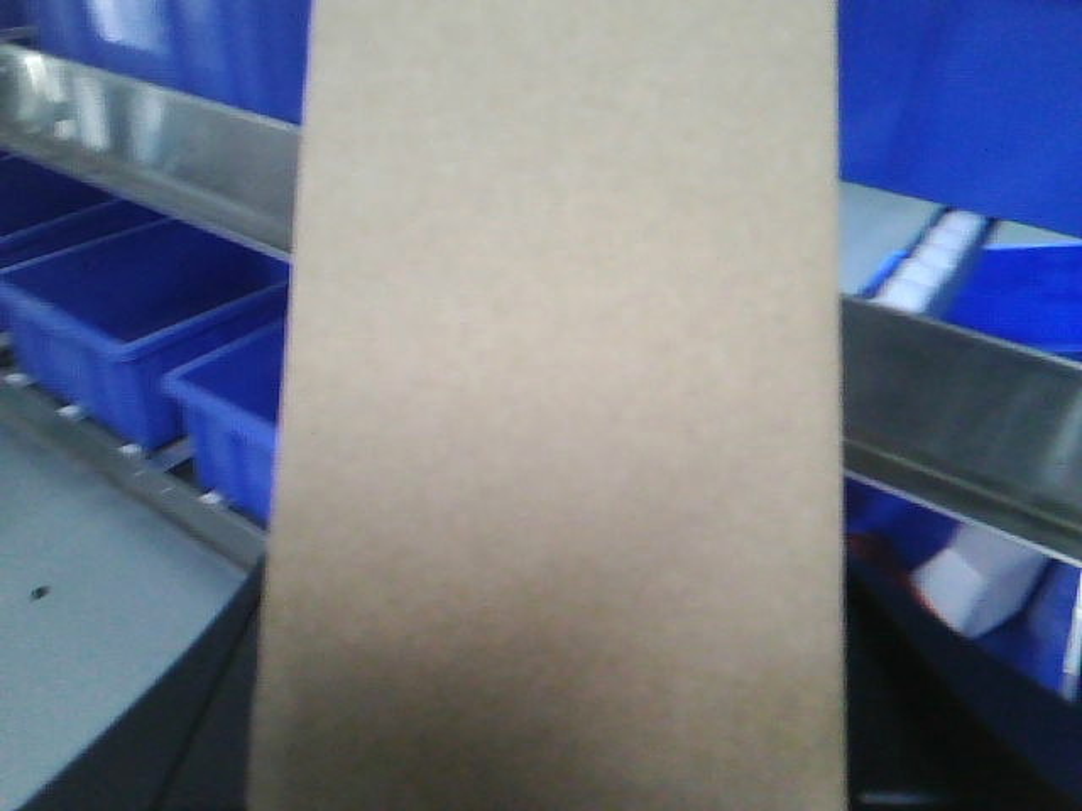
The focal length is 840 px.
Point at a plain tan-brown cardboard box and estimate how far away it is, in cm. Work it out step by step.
Position in the image: (558, 440)
Endpoints: (283, 405), (839, 405)
Size in pixels = 839 - 283 = 556 px
Real size ~ 5.5 cm
Depth = focal length * real size / size in pixels = 840 * 5.5 / 556 = 8.3 cm
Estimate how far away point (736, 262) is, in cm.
8.4
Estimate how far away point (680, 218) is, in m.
0.084
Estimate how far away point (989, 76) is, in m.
0.516
